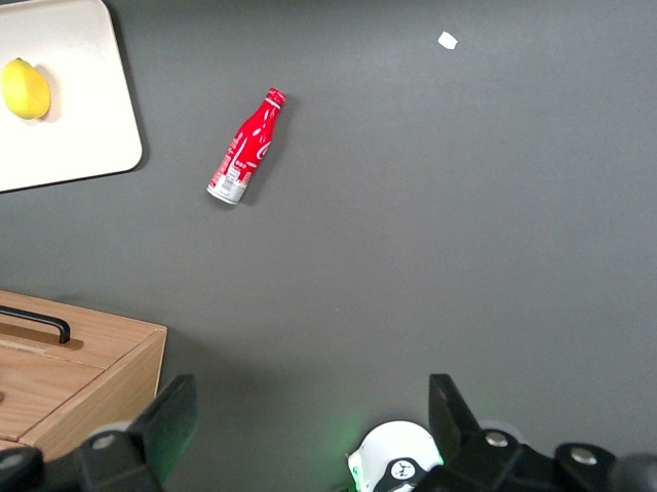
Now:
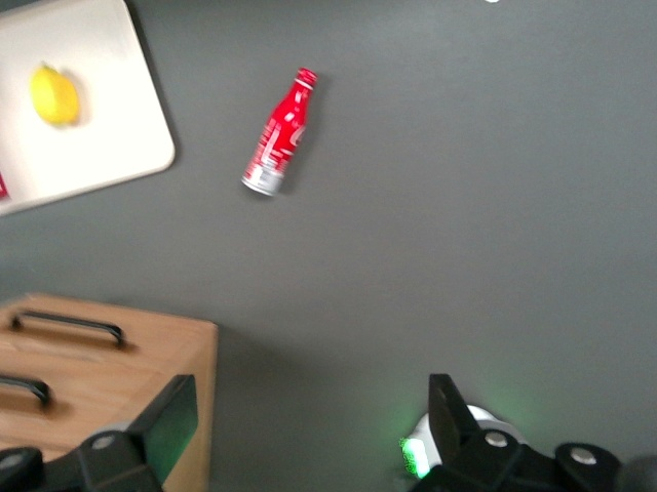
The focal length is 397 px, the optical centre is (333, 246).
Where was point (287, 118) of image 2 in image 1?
[255, 133]
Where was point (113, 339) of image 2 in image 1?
[57, 334]
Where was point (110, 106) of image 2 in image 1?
[82, 105]
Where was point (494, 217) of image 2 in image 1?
[442, 242]
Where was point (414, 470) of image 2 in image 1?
[357, 487]
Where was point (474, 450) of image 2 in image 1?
on the gripper
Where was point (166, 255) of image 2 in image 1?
[124, 255]
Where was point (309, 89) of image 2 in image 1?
[277, 108]
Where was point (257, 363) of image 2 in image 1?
[205, 370]
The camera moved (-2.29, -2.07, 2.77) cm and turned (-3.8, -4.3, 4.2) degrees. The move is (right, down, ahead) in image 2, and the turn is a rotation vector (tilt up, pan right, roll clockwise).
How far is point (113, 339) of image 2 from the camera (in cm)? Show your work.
In image 1: (57, 334)
Lens distortion: small
With the camera's turn undone = (57, 334) rotated by (3.8, 4.3, -4.2) degrees = (108, 321)
Parallax in y = 321 − 339 = -18 px
Pixels from centre = 321 − 246 = 75 px
Depth = (focal length × move down − pixels from centre × move ahead) ÷ parallax = (397 × (-2.07) − 75 × 2.77) ÷ (-18) = (-821.79 − 207.75) ÷ (-18) = -1029.54 ÷ (-18) = 57.2 cm
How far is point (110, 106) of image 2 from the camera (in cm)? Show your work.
In image 1: (82, 105)
Lens distortion: small
With the camera's turn undone = (82, 105) rotated by (3.8, 4.3, -4.2) degrees = (106, 99)
Parallax in y = 99 − 106 = -7 px, too small to triangulate
Depth ≈ 61.1 cm
